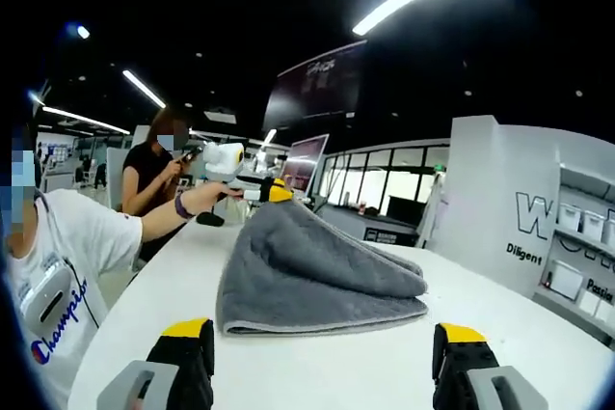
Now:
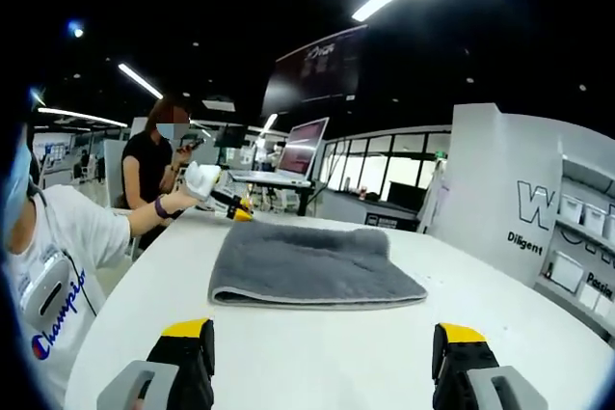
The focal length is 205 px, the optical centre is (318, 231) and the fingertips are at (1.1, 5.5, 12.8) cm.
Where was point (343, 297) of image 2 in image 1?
[353, 319]
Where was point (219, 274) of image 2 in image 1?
[228, 301]
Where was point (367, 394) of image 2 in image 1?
[370, 408]
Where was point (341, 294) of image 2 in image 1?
[351, 316]
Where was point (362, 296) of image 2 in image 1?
[370, 316]
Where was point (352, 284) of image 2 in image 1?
[359, 304]
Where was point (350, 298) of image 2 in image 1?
[359, 319]
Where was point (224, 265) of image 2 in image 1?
[232, 288]
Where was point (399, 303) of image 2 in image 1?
[402, 321]
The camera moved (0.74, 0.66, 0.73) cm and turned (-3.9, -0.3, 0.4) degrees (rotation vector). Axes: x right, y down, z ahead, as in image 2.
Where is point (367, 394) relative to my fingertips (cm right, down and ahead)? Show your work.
Same point in image 1: (370, 408)
Lens distortion: too large to triangulate
Depth by eye ≈ 13.4 cm
Right of the camera ≈ 4.3 cm
Down from the camera ≈ 14.3 cm
Offset = (right, down, depth) - fingertips = (4.3, 14.3, 13.4) - (1.1, 5.5, 12.8) = (3.2, 8.8, 0.6) cm
If I closed now, would that point be between the fingertips? no
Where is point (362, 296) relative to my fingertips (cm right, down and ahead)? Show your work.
Same point in image 1: (370, 316)
Lens distortion: small
With the camera's turn undone = (370, 316) rotated by (3.9, 0.3, -0.4) degrees = (370, 300)
Shift in x = 370 - 362 = 8 px, too small to triangulate
Depth by eye ≈ 28.0 cm
Right of the camera ≈ 6.4 cm
Down from the camera ≈ 9.3 cm
Offset = (right, down, depth) - fingertips = (6.4, 9.3, 28.0) - (1.1, 5.5, 12.8) = (5.3, 3.8, 15.2) cm
If I closed now, would that point be between the fingertips? no
